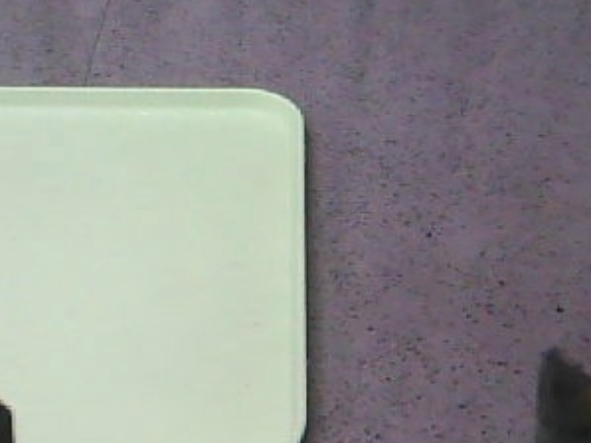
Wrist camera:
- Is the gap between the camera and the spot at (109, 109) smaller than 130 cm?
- Yes
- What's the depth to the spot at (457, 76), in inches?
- About 22.7 in
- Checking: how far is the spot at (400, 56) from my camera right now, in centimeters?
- About 59.4 cm
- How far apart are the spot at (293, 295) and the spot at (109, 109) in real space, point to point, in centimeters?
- About 18.2 cm
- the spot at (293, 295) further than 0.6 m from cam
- No
